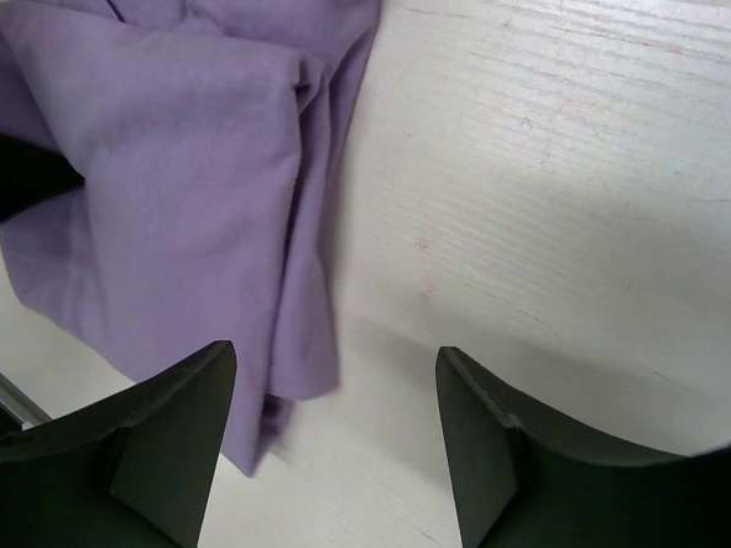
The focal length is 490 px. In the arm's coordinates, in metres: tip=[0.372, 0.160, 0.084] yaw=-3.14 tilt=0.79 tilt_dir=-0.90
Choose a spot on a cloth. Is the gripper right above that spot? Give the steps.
Cloth: pixel (198, 111)
Where the gripper would land: (428, 302)
Error right in the image ≈ -0.099 m
Error up in the image ≈ 0.078 m
Image right, in the arm's axes = (cos(yaw), sin(yaw)) = (cos(-3.14), sin(-3.14)) = (-1.000, -0.002)
Image up, in the arm's axes = (-sin(yaw), cos(yaw)) = (0.002, -1.000)
Move = error right * image right + error up * image up = -0.099 * (-1.000, -0.002) + 0.078 * (0.002, -1.000) = (0.099, -0.078) m
New position = tip + move = (0.372, 0.160) + (0.099, -0.078) = (0.471, 0.082) m
Length of the move = sqrt(0.099^2 + (-0.078)^2) = 0.126 m
Lined up (within 0.02 m)? 0.126 >= 0.02, so no
